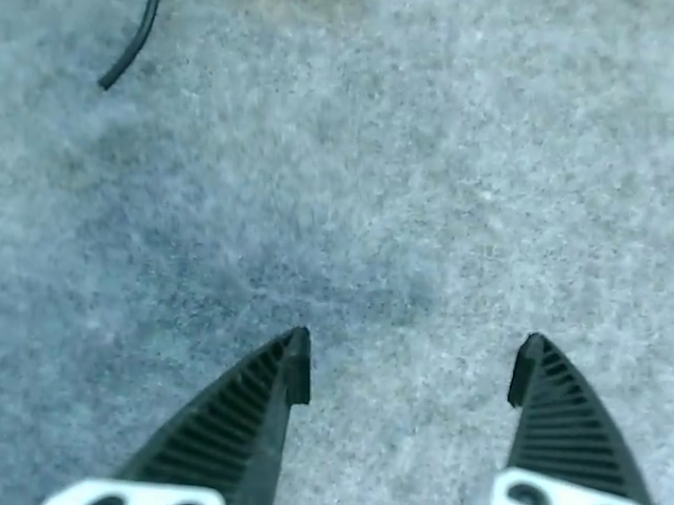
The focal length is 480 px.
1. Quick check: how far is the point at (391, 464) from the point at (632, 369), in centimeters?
8.9 centimeters
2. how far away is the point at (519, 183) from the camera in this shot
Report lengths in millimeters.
176 millimeters
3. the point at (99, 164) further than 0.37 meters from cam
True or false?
false
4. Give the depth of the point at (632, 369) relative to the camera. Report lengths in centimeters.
16.5 centimeters
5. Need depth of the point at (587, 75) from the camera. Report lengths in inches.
7.4 inches
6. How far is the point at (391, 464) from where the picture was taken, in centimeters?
15.3 centimeters
